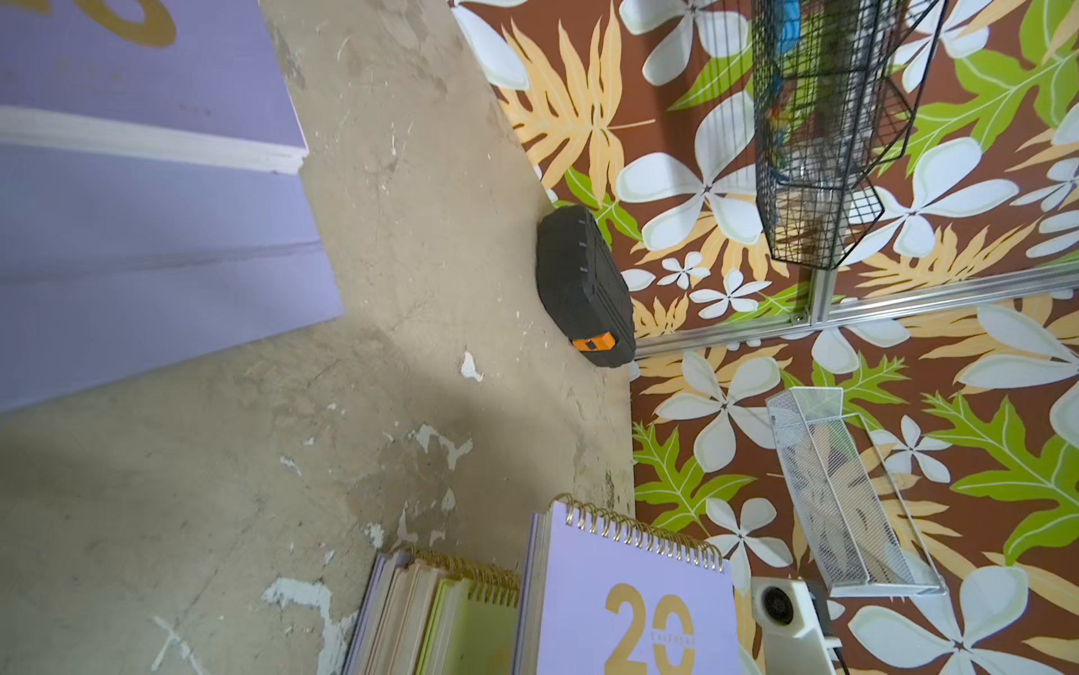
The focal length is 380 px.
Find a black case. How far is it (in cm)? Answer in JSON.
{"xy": [579, 279], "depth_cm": 43.6}
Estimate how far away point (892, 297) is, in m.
0.713
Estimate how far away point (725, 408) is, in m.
0.789
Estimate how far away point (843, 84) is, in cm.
40.5
